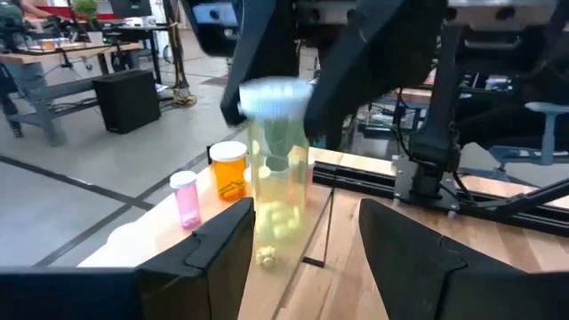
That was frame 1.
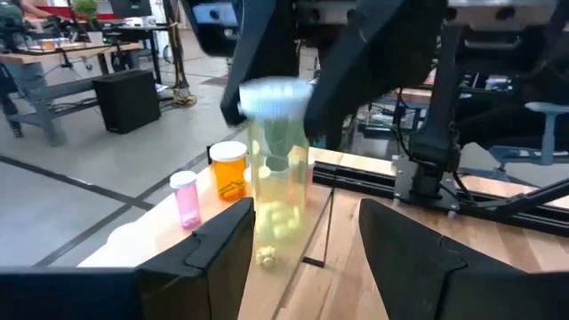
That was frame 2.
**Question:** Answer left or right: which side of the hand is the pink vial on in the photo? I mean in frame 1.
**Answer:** Left

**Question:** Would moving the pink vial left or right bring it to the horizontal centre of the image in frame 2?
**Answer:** Right

